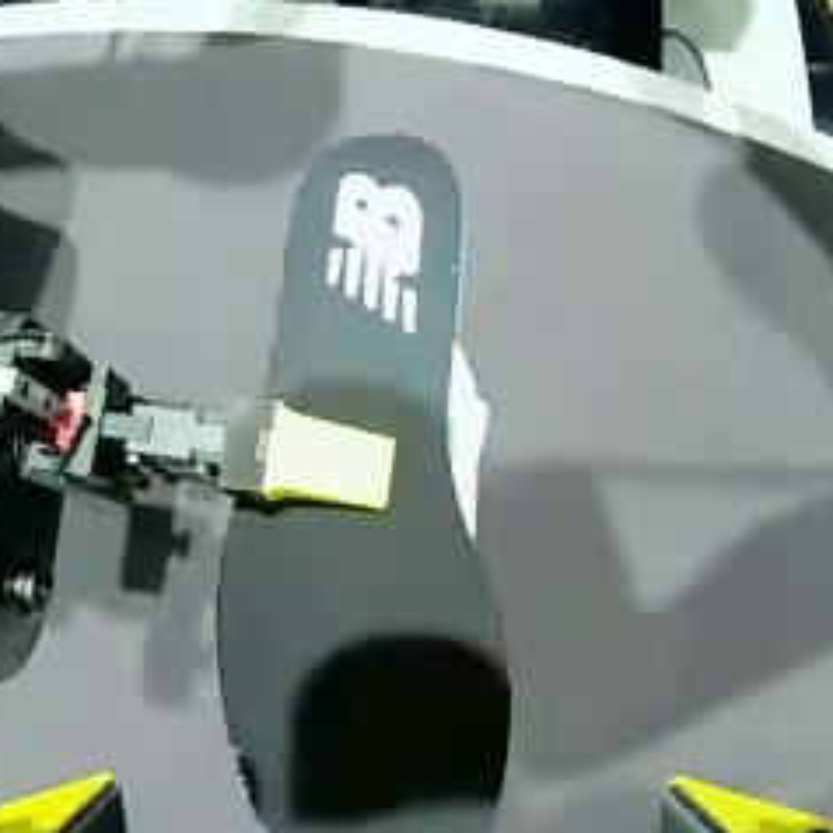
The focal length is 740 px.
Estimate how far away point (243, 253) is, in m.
0.46
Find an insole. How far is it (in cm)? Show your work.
Position in the image: (365, 533)
Edge pixels: (223, 543), (474, 519)
Size in pixels = √((474 - 223)² + (543 - 519)²) = 252 px
Real size ≈ 7.6 cm
Depth = focal length · real size / size in pixels = 740 · 7.6 / 252 = 22.3 cm
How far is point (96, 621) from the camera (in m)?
0.43
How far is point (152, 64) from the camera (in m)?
0.47
